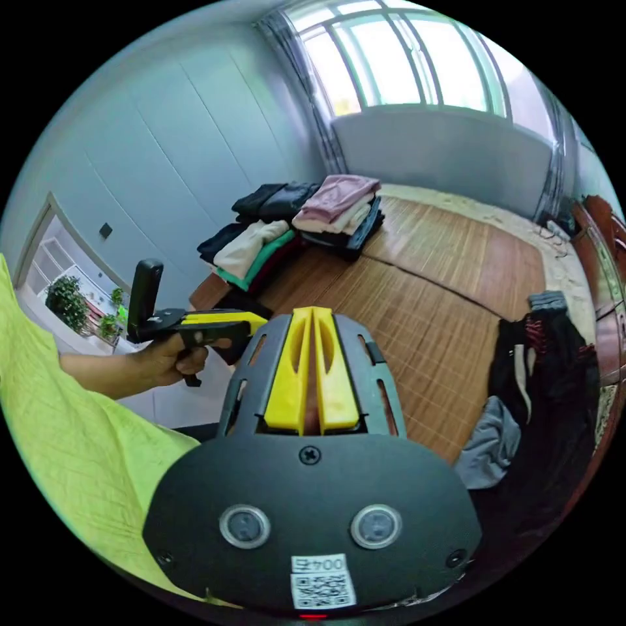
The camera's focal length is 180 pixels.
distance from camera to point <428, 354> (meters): 0.43
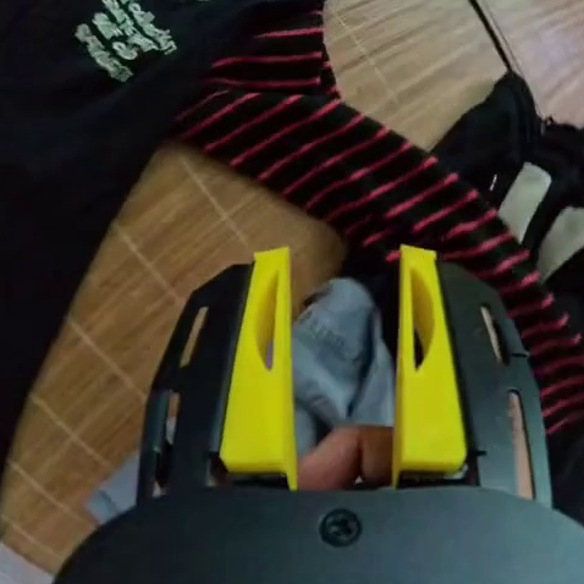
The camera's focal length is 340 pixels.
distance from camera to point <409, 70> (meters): 0.14
